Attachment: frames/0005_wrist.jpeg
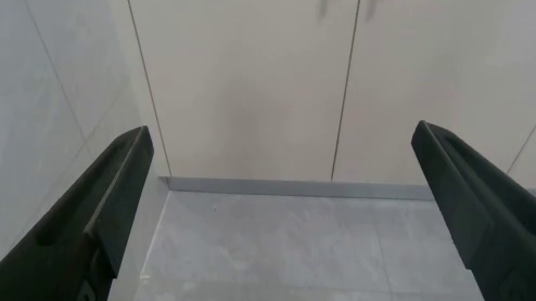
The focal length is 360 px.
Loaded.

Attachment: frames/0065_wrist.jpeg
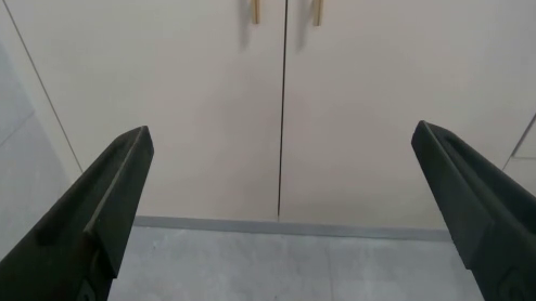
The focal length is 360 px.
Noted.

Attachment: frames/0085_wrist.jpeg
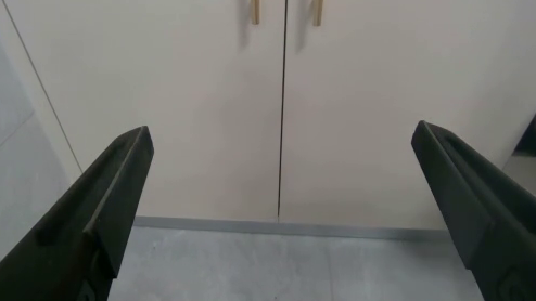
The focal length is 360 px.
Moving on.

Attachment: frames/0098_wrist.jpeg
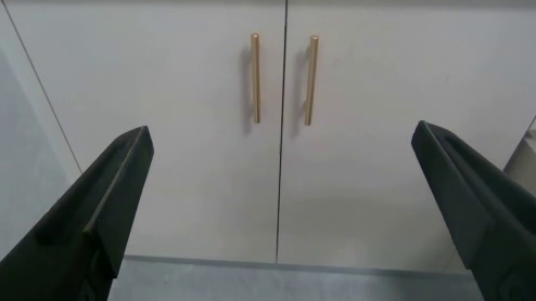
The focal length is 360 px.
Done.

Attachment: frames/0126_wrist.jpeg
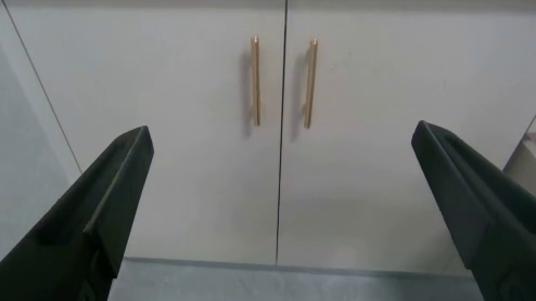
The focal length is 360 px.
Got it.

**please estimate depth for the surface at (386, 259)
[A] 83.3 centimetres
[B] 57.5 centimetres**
A

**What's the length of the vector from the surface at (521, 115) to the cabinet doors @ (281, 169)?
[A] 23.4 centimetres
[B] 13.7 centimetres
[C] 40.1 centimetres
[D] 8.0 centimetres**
C

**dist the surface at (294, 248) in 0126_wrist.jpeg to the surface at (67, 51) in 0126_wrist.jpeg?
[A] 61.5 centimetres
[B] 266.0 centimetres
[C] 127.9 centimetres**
A

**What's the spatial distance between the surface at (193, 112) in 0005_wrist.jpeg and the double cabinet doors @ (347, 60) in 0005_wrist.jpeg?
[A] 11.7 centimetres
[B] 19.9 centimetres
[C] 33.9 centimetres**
C

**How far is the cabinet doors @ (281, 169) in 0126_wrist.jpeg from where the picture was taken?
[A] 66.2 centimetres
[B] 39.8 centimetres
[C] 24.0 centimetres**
A

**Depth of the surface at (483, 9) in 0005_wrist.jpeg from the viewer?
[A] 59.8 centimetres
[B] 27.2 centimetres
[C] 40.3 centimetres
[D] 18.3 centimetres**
A

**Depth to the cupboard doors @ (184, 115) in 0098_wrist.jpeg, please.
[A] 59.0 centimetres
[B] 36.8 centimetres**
A

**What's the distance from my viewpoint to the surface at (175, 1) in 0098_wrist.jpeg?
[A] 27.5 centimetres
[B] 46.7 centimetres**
B

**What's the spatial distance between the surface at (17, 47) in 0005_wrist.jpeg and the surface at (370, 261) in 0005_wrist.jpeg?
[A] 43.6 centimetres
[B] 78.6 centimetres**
B

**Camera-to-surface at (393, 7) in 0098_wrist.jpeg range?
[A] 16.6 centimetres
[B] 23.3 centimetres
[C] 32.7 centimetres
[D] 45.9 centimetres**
D

